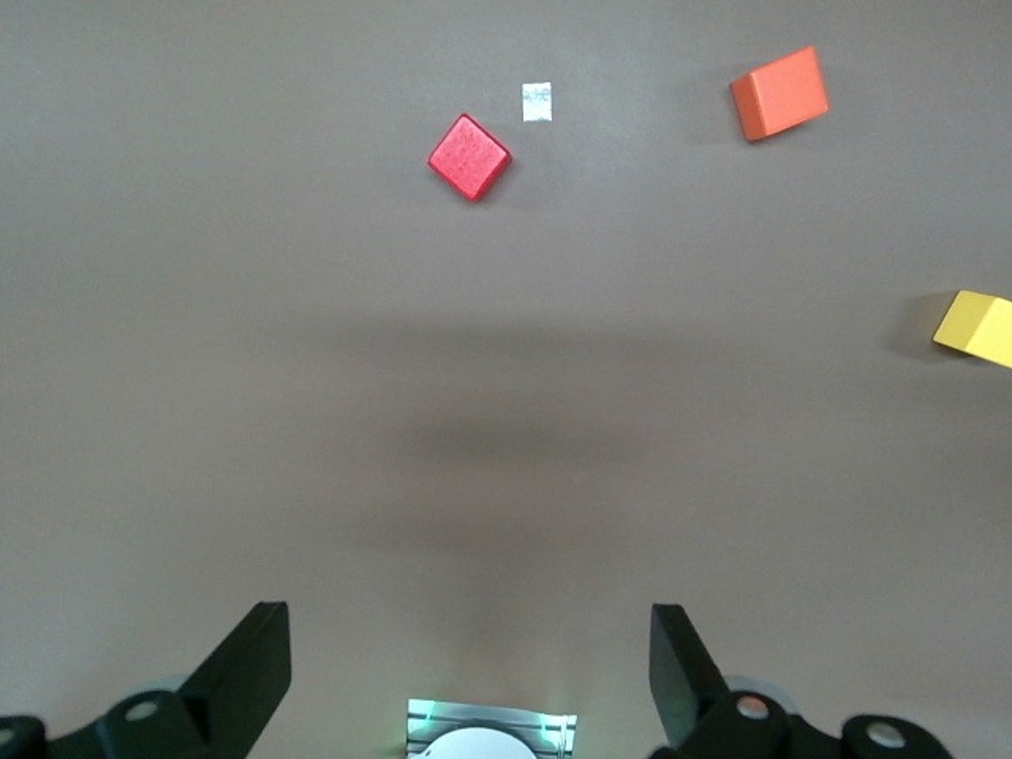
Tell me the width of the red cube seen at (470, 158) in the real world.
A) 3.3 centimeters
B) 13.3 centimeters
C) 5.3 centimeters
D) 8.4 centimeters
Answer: C
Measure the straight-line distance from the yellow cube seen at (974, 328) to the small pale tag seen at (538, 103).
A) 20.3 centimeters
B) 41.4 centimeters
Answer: B
